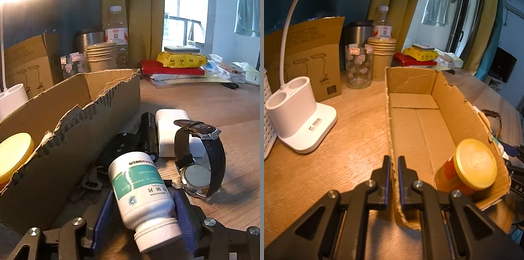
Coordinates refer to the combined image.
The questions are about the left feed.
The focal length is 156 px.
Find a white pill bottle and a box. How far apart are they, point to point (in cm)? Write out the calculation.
White pill bottle: pixel (140, 187), depth ~ 10.6 cm
Box: pixel (65, 142), depth ~ 11.7 cm
Gap in the image plane ~ 7.1 cm
Depth gap = 11.7 - 10.6 = 1.1 cm
Distance = sqrt(gap in the image plane**2 + depth gap**2) = sqrt(7.1**2 + 1.1**2) = 7.2 cm
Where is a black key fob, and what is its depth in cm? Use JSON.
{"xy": [118, 147], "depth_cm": 17.8}
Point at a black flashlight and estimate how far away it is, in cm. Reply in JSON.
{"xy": [149, 135], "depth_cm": 19.3}
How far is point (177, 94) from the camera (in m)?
0.32
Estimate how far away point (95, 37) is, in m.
0.31
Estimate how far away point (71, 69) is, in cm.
28.4
